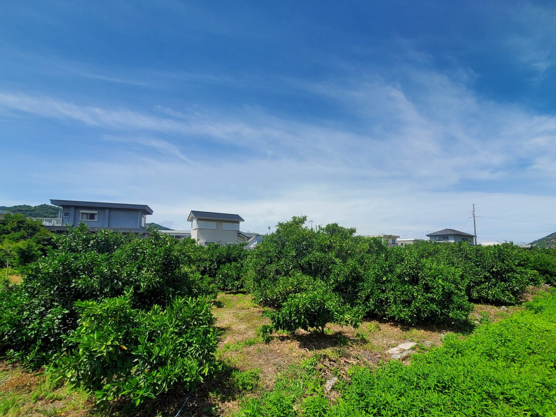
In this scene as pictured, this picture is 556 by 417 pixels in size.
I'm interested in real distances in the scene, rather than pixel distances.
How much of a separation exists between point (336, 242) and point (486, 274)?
22.8ft

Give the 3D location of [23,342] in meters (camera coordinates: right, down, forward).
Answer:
(-4.78, 2.57, 4.81)

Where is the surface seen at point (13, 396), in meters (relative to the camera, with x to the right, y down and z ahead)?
(-4.04, 2.92, 3.87)

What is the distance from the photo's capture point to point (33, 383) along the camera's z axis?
14.0ft

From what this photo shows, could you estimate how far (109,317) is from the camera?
382cm

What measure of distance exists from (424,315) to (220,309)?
24.7ft

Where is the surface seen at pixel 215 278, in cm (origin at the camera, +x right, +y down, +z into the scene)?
(-358, 422, 1459)

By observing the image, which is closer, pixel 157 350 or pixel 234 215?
pixel 157 350

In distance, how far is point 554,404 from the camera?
3.07 metres

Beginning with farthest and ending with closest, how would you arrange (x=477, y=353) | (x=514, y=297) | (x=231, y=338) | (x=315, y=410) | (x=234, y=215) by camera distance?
(x=234, y=215) → (x=514, y=297) → (x=231, y=338) → (x=477, y=353) → (x=315, y=410)

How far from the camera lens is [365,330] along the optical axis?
760 cm

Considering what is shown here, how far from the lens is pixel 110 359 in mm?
3510

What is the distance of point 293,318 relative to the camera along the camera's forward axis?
6.06m

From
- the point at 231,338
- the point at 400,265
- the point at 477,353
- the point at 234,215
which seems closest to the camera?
the point at 477,353

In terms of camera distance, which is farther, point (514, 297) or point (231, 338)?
point (514, 297)

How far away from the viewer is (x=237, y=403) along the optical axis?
392 cm

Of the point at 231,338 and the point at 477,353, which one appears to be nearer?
the point at 477,353

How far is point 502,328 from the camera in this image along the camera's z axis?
660cm

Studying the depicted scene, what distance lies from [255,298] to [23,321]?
6174 millimetres

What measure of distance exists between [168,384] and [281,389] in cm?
187

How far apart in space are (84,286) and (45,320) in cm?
84

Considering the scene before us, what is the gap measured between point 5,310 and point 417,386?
7417mm

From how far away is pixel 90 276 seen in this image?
17.6 ft
